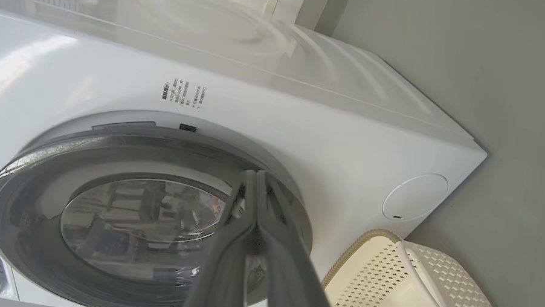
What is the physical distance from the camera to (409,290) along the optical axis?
54.6cm

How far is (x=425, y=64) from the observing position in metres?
0.580

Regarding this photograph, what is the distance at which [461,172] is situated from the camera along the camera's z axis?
0.437 meters

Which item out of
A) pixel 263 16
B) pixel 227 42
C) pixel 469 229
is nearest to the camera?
pixel 227 42

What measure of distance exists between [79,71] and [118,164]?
0.352 feet

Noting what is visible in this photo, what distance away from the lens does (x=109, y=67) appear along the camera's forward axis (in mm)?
277

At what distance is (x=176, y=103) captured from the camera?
1.022ft

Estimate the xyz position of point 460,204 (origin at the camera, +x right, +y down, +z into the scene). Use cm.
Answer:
(28.8, 7.8, 47.2)

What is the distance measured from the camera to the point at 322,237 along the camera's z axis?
0.500 m

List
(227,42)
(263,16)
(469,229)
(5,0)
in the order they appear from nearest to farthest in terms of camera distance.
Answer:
(5,0) < (227,42) < (469,229) < (263,16)

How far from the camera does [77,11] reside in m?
0.282

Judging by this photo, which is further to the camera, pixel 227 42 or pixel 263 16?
pixel 263 16

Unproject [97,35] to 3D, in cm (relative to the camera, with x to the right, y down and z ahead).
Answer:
(-17.1, -11.5, 26.3)

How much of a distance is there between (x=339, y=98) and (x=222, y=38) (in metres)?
0.174

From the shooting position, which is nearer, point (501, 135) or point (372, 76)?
point (501, 135)

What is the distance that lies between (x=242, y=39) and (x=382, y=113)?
0.216 metres

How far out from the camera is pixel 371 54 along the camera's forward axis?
648 mm

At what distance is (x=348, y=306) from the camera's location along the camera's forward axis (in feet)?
1.889

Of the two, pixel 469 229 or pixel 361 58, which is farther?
pixel 361 58

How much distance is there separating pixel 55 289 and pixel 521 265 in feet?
2.153

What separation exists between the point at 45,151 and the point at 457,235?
1.836 ft

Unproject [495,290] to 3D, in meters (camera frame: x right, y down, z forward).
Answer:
(0.291, 0.179, 0.407)

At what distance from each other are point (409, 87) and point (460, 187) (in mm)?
183
